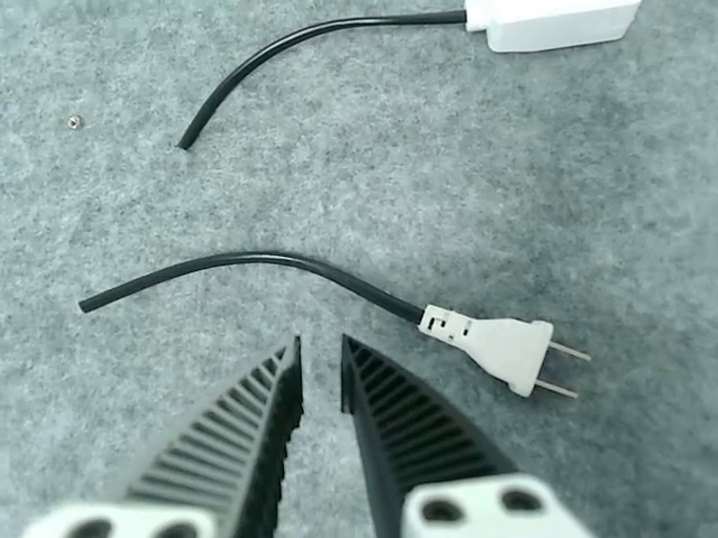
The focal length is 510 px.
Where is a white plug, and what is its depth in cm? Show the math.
Position in the image: (517, 25)
Edges: (467, 26), (628, 26)
Apparent span = 628 − 467 = 161 px
Actual span ≈ 4.8 cm
Distance from the camera = focal length × actual span / apparent span = 510 × 4.8 / 161 = 15.2 cm
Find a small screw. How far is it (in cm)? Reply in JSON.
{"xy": [73, 122], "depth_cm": 18.3}
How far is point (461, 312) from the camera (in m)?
0.155
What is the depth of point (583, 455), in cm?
14.6
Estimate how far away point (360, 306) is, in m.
0.158
